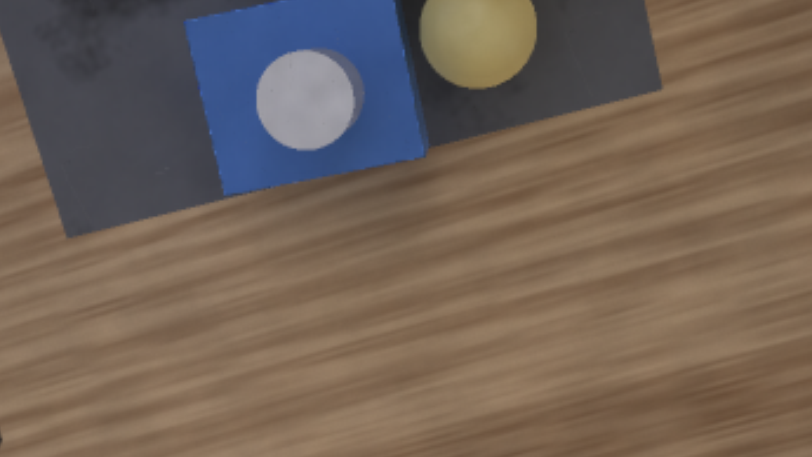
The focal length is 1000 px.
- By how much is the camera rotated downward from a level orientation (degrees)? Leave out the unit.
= 78
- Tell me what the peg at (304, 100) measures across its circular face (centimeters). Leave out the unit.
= 3.5
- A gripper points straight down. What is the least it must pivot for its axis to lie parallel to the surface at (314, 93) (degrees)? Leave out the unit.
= 90
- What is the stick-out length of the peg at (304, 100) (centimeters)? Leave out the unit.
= 3.6
